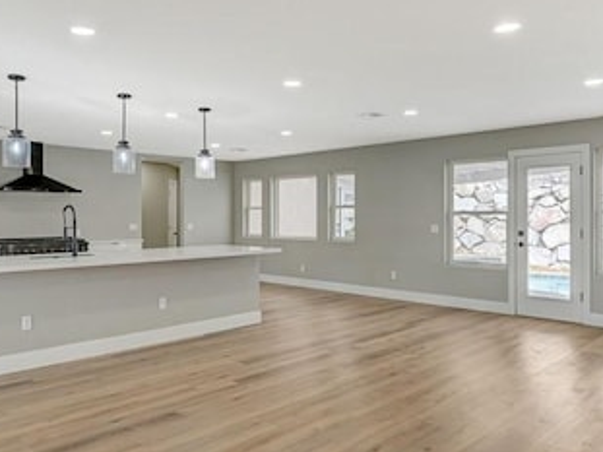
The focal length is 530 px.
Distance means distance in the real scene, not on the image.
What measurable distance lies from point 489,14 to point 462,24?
19 cm

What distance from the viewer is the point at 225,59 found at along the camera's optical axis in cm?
395

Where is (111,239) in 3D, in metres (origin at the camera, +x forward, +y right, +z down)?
(9.13, -3.33, 0.23)

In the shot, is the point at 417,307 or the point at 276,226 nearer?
the point at 417,307

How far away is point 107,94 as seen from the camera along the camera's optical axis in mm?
4994

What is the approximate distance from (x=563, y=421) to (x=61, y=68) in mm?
4431

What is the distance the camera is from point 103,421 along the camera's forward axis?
338cm

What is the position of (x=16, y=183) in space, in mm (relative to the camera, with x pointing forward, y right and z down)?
(6273, -3462, -521)

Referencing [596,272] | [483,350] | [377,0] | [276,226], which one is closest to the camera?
[377,0]

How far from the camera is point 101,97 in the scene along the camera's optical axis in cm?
515

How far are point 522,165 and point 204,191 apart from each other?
20.0 feet

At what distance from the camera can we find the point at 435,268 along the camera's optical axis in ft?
26.3

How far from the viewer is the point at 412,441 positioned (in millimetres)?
3150

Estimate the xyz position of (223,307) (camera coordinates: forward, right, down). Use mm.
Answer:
(6140, -912, 939)

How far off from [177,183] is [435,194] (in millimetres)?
5493

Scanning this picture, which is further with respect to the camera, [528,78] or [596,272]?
[596,272]

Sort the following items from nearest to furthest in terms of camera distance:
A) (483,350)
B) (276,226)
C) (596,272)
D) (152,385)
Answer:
1. (152,385)
2. (483,350)
3. (596,272)
4. (276,226)

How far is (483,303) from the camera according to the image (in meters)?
7.45

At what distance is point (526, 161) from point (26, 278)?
19.8ft

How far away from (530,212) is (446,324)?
1912mm

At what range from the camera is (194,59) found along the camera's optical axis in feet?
12.9

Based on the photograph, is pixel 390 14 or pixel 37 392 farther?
pixel 37 392

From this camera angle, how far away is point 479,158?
295 inches
